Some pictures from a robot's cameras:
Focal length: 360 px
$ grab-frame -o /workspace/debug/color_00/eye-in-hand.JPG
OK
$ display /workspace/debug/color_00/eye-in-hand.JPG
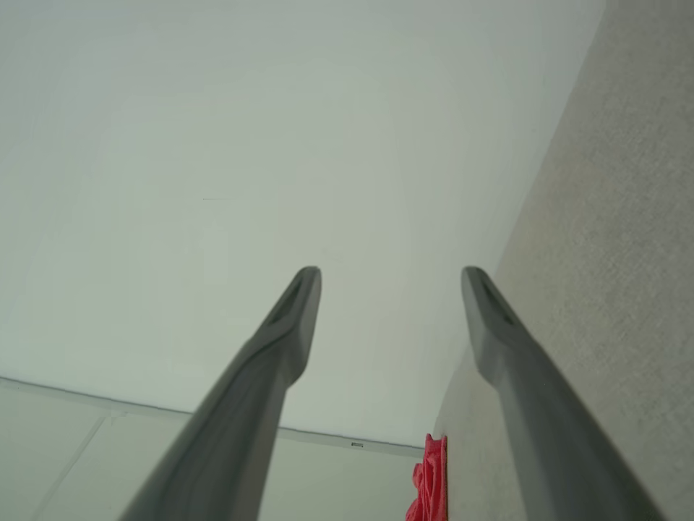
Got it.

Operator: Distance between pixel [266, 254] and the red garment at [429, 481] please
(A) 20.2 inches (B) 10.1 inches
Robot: (A)
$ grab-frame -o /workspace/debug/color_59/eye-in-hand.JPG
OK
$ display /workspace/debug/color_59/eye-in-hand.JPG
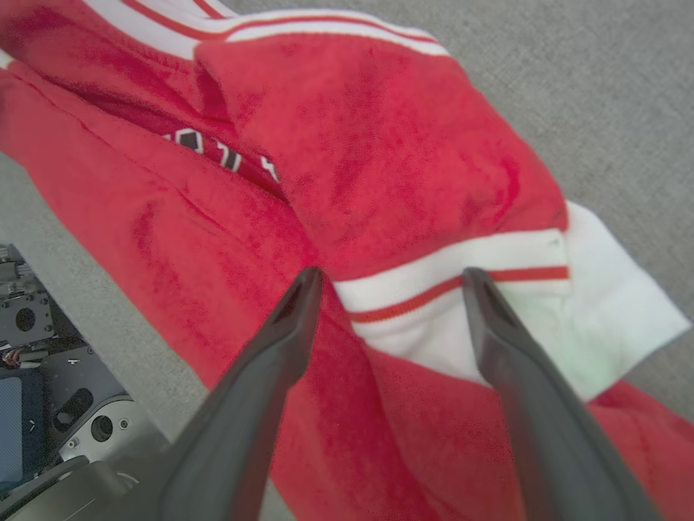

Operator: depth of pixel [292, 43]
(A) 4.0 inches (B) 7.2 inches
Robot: (A)
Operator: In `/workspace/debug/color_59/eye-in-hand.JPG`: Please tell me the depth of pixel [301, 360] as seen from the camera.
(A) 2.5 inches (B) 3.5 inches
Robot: (B)
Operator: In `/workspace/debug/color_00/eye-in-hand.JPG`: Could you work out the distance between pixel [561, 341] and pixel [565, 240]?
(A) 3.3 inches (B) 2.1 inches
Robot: (A)
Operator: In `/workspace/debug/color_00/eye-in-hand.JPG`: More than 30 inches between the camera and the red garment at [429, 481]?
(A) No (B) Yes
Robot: (A)
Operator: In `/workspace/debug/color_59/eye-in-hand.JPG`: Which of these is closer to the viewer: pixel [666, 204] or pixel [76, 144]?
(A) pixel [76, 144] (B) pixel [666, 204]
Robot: (B)
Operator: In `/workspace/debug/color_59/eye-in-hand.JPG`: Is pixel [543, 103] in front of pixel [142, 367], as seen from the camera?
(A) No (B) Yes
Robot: (B)
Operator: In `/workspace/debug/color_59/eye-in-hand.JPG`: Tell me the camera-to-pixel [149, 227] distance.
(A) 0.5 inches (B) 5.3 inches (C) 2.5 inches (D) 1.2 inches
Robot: (B)
